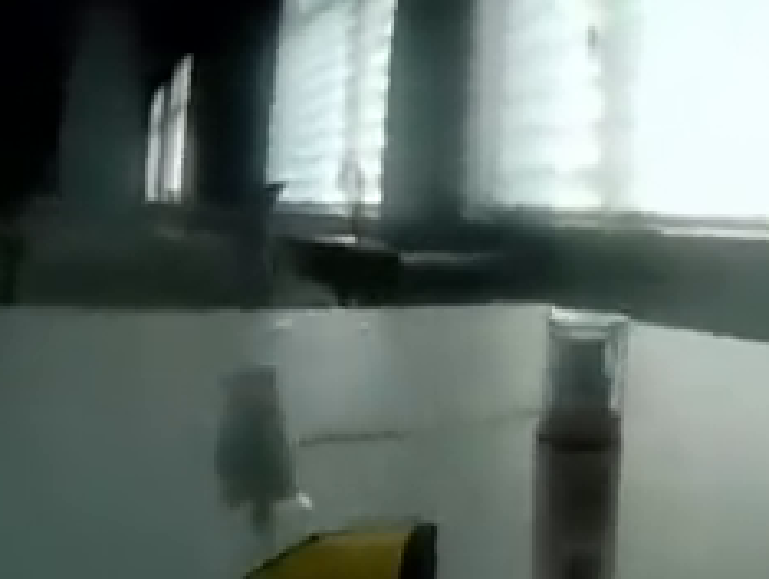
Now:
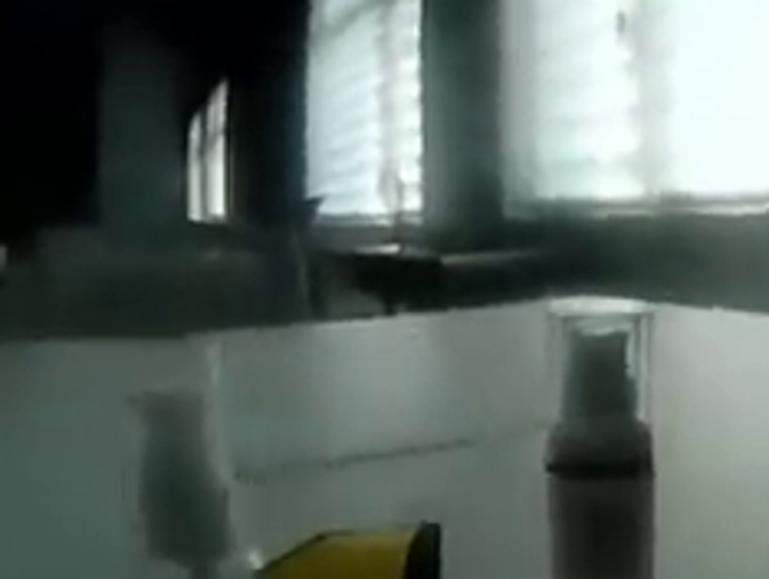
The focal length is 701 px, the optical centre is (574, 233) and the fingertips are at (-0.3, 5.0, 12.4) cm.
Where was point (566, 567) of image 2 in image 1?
[547, 535]
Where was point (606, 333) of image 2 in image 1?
[586, 339]
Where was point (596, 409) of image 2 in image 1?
[580, 405]
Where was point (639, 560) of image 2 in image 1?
[612, 527]
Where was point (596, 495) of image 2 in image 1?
[583, 471]
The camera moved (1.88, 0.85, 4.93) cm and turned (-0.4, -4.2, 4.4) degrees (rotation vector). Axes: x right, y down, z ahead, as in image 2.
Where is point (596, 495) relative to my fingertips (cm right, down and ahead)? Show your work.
Same point in image 1: (583, 471)
Lens distortion: small
Without the rotation = (583, 471) rotated by (0.4, 4.2, -4.4) degrees = (653, 463)
Shift in x = 653 − 596 = 57 px
Pixels from centre = 653 − 574 = 79 px
Depth = (focal length × move right − pixels from centre × move ahead) ÷ shift = (701 × 1.88 − 79 × 4.93) ÷ 57 = (1317.88 − 389.47) ÷ 57 = 928.41 ÷ 57 = 16.3 cm
Right of the camera ≈ 0.5 cm
Down from the camera ≈ 6.4 cm
Offset = (right, down, depth) − fingertips = (0.5, 6.4, 16.3) − (-0.3, 5.0, 12.4) = (0.8, 1.4, 3.9) cm
Between the fingers? no
